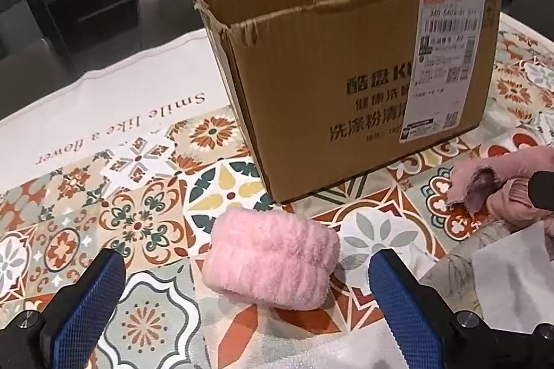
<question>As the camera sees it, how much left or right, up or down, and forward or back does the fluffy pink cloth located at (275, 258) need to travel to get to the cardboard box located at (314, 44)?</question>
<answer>23mm right / 120mm up / 6mm forward.</answer>
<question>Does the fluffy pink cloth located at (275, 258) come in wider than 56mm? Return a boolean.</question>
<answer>True</answer>
